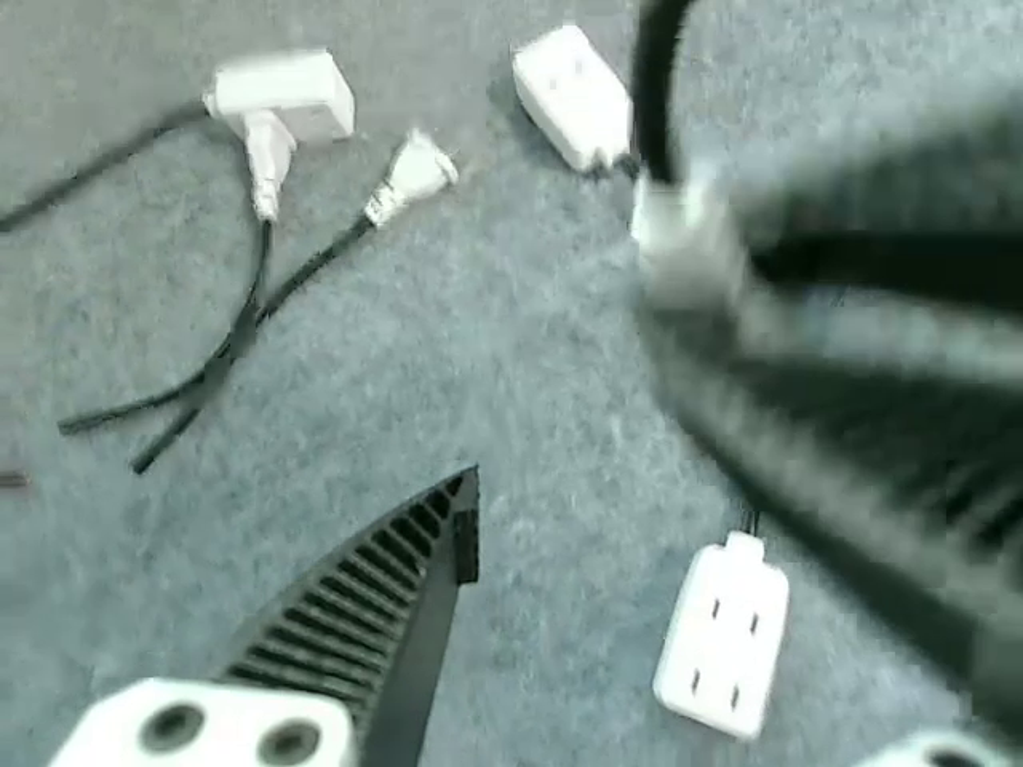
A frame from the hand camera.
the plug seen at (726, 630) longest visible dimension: 57 mm.
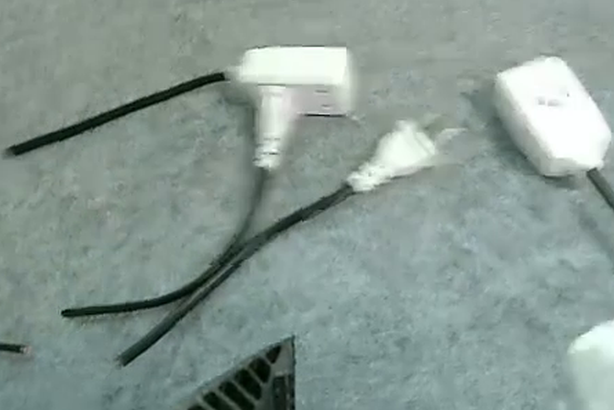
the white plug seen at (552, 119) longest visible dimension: 56 mm.
